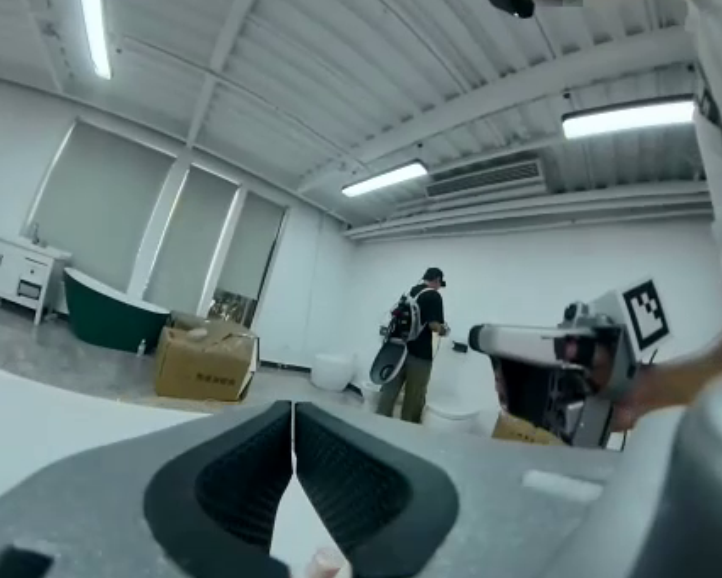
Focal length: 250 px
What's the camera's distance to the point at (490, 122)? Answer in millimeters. ~1998mm
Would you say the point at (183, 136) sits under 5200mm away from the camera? Yes
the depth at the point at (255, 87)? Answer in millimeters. ~1916mm
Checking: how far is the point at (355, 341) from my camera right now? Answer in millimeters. ~4204mm
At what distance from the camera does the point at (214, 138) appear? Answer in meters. ~2.737m
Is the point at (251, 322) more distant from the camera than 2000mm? Yes
